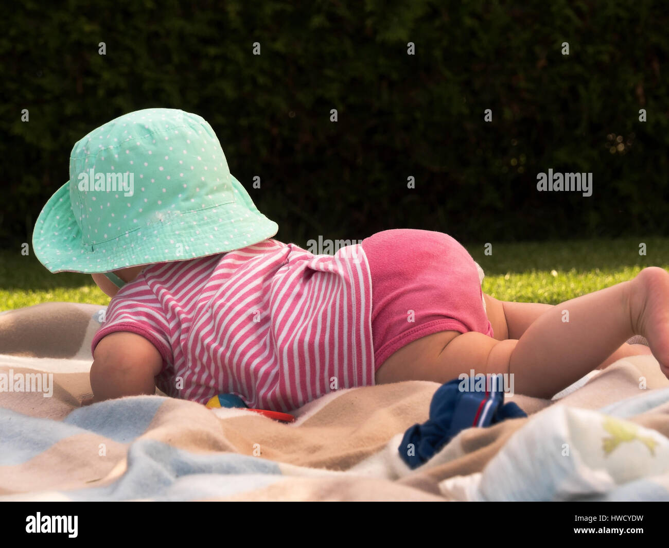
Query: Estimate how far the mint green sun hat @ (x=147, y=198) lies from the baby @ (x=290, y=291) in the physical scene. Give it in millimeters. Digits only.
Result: 221
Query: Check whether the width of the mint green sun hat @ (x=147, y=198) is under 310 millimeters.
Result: yes
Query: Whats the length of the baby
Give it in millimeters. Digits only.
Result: 681
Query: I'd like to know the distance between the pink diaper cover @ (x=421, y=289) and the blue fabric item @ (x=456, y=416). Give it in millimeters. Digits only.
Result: 228
